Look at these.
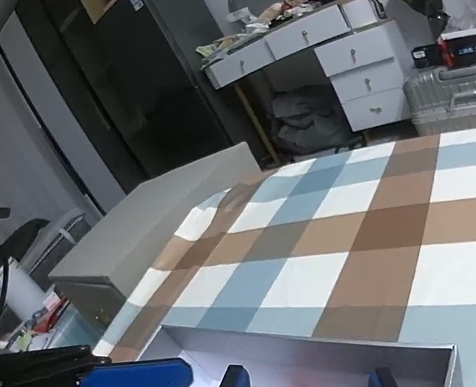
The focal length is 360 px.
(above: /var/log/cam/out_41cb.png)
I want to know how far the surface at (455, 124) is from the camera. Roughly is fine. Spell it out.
one hundred thirteen centimetres
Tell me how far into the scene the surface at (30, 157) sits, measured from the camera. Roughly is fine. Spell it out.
three hundred five centimetres
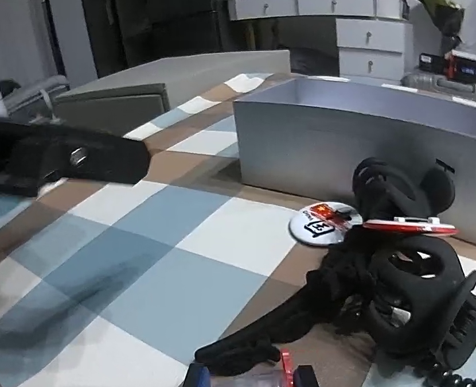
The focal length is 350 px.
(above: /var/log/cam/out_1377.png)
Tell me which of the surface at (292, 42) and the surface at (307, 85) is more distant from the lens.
the surface at (292, 42)
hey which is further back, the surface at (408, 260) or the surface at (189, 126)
the surface at (189, 126)
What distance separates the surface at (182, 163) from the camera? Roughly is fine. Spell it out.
thirty-two centimetres
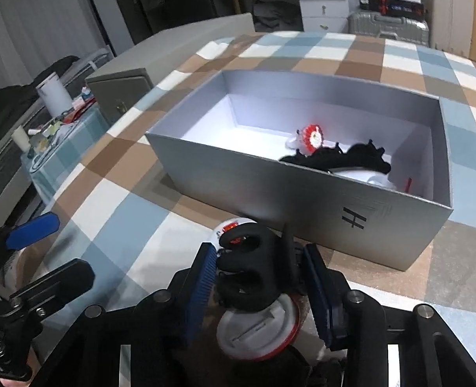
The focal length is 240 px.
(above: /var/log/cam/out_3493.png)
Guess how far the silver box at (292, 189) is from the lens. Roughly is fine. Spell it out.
eleven centimetres
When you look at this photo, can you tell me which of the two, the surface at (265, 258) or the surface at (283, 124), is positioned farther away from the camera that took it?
the surface at (283, 124)
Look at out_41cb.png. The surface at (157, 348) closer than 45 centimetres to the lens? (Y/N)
Y
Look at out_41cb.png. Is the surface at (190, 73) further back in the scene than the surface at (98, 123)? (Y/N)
N
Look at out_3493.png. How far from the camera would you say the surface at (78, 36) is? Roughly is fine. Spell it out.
two hundred thirteen centimetres
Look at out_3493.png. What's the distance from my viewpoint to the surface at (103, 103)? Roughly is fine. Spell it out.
sixty-two centimetres
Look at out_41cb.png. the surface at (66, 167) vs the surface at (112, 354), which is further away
the surface at (66, 167)
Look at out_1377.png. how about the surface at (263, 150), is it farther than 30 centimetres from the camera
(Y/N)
N
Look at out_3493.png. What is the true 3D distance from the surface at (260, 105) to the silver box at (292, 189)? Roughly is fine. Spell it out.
twelve centimetres
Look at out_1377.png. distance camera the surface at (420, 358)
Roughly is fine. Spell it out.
eleven centimetres
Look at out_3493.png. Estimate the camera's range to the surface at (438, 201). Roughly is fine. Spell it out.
eight centimetres
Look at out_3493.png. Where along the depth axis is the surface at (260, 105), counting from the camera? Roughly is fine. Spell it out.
twenty-one centimetres
